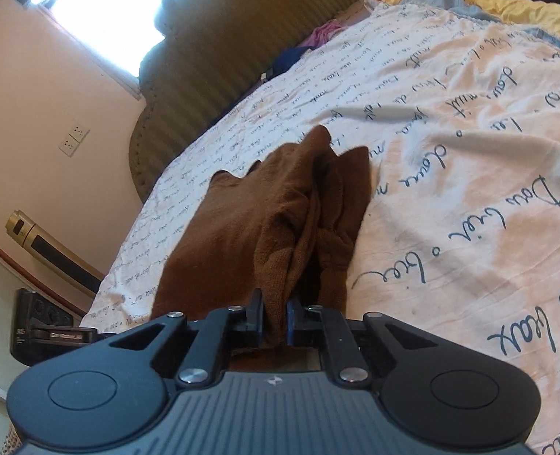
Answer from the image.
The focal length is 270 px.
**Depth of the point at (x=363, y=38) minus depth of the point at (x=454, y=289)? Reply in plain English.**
14.0 inches farther.

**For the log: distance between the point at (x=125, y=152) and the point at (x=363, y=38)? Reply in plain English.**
That's roughly 47.4 inches.

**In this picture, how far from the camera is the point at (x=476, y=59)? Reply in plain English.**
Close to 7.5 inches.

